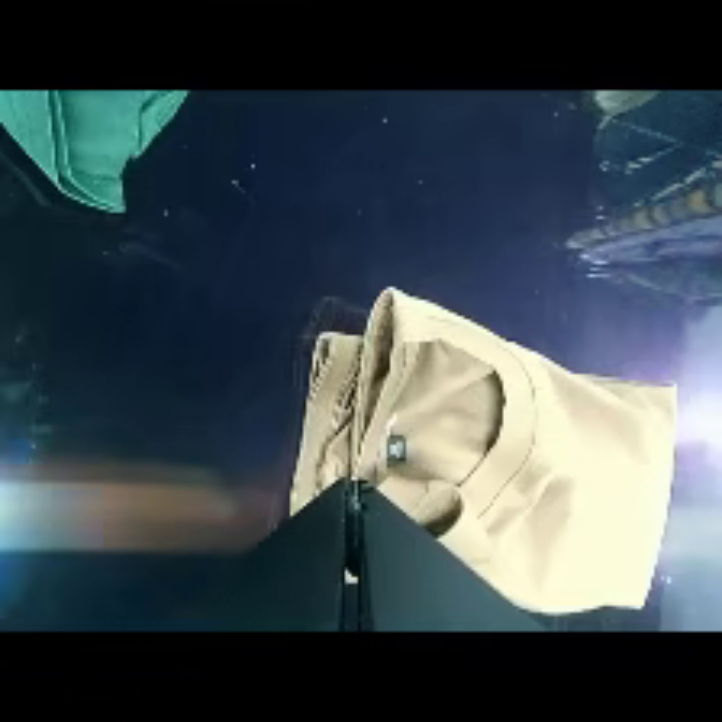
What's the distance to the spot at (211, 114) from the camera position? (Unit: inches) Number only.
18.5

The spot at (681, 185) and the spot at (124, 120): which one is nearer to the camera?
spot at (124, 120)

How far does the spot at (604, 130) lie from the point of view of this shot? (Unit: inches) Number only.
24.2

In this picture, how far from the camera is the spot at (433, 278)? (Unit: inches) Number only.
21.3

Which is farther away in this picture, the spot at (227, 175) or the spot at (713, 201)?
spot at (713, 201)

